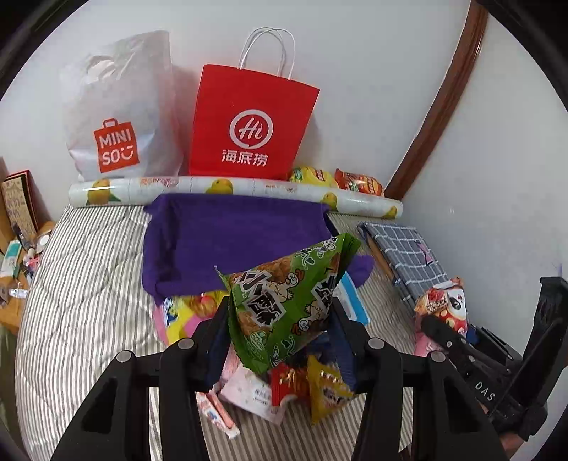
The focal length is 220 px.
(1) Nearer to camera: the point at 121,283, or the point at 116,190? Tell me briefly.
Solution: The point at 121,283.
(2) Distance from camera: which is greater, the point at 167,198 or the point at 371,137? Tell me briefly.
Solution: That's the point at 371,137.
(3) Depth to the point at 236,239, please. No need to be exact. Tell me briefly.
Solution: 37 centimetres or so.
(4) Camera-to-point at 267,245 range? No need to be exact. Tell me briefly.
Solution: Depth: 38 centimetres.
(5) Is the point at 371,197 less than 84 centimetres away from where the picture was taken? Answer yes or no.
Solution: yes
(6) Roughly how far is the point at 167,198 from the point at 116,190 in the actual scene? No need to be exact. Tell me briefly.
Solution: Around 11 centimetres.
